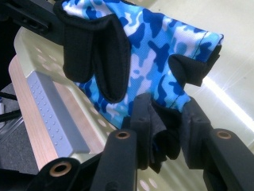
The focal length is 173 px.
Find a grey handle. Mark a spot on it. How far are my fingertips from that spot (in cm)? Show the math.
Where the fingertips would meet: at (159, 108), depth ≈ 11.2 cm
Grey handle: at (53, 115), depth ≈ 10.7 cm
Forward = object depth − fingertip depth = 10.7 − 11.2 = -0.5 cm
Right of the fingertips ≈ -6.7 cm
Down from the fingertips ≈ 0.4 cm
Distance = √(forward² + right² + down²) = √((-0.5)² + (-6.7)² + 0.4²) = 6.7 cm
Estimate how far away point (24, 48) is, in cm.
14.8
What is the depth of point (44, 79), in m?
0.13
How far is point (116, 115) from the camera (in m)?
0.12
